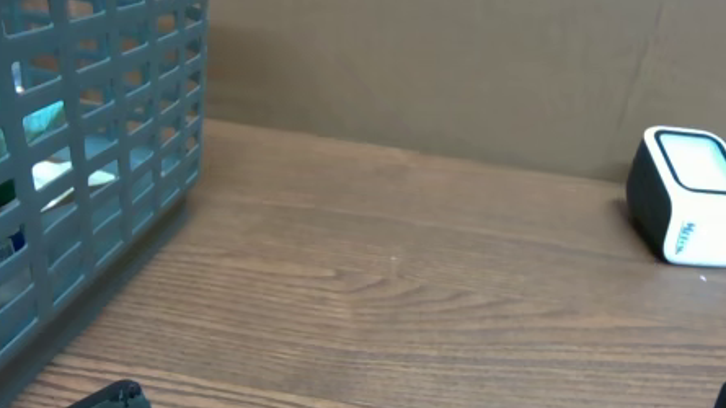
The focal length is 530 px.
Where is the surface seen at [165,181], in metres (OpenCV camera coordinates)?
(-0.134, -0.015, 0.380)

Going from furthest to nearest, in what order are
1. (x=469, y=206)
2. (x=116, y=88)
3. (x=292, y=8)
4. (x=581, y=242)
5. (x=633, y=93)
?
(x=292, y=8) → (x=633, y=93) → (x=469, y=206) → (x=581, y=242) → (x=116, y=88)

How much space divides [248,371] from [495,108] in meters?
0.407

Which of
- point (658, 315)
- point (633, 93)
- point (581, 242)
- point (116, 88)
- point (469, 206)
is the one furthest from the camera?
point (633, 93)

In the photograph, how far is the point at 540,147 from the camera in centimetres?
60.1

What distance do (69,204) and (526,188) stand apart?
1.388 ft

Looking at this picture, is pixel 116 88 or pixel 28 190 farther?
pixel 116 88

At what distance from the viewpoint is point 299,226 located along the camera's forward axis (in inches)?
18.13

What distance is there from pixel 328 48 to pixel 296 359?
387 mm

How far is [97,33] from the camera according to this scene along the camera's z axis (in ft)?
0.909

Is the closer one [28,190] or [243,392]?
[28,190]

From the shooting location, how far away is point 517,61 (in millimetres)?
562

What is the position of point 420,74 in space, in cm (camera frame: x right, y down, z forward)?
(6.5, -14.4, 59.4)

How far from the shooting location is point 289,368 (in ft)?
1.052

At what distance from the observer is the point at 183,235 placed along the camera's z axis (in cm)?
43.6

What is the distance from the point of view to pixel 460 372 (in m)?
0.323

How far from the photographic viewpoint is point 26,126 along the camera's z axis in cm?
25.1

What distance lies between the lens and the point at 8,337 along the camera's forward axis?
261 millimetres

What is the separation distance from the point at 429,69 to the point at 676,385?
40.1 centimetres

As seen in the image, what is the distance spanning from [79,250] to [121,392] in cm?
23.6

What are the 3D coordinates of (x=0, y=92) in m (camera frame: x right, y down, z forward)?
(-0.139, -0.043, 0.222)

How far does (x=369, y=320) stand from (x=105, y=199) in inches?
6.90
